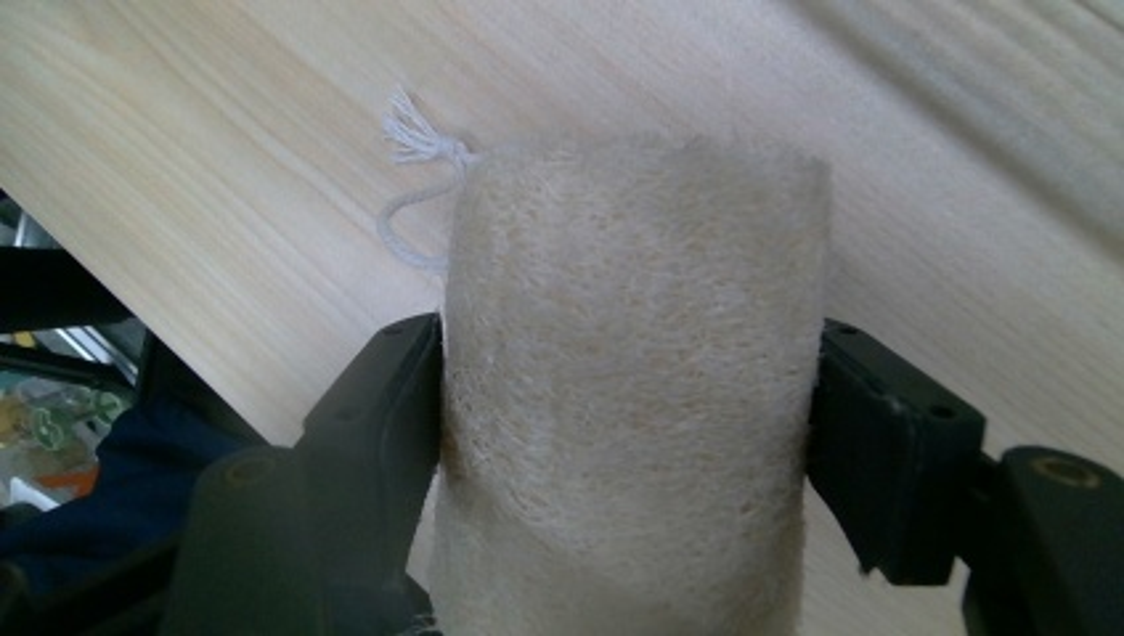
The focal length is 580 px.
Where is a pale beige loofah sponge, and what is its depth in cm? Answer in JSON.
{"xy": [632, 385], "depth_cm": 7.4}
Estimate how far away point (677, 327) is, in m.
0.07
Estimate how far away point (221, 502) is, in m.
0.06
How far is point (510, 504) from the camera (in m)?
0.08
